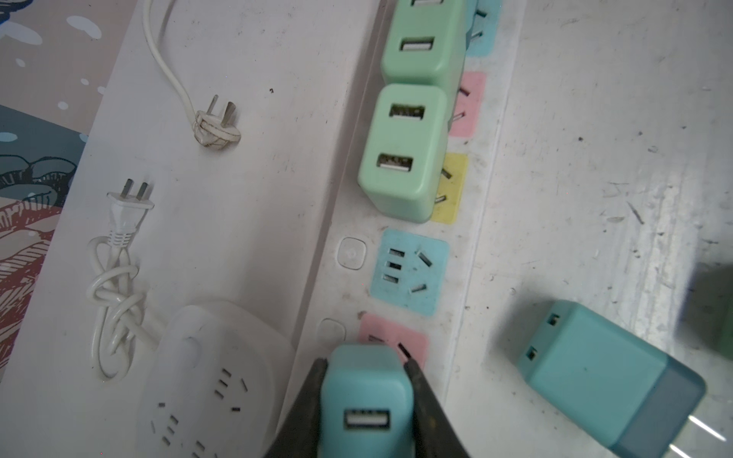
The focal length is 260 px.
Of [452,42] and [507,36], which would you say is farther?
[507,36]

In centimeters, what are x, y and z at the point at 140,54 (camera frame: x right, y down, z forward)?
(-25.3, -17.8, 29.0)

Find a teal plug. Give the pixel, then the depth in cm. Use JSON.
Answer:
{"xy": [365, 392], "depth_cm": 7.0}

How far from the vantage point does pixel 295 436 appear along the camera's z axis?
6.2cm

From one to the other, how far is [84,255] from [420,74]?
36.4 cm

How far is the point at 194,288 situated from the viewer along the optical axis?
0.211 metres

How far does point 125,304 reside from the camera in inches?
8.02

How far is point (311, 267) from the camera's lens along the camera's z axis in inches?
7.06

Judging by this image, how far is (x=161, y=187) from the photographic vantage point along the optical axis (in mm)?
244

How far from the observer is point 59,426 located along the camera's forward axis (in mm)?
238

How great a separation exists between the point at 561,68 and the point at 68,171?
0.502 meters

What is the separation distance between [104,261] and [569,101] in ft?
1.314

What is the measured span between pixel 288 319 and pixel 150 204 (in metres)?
0.179

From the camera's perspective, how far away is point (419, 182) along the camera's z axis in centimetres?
8.7

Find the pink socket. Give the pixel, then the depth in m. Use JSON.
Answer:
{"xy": [412, 341], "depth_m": 0.122}

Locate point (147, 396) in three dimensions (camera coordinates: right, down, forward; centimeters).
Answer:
(-14.3, 10.7, 16.9)

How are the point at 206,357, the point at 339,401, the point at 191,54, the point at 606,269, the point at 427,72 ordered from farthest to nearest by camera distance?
the point at 191,54
the point at 206,357
the point at 606,269
the point at 427,72
the point at 339,401

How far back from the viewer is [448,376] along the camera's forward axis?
0.380 feet

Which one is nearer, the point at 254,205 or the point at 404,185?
the point at 404,185
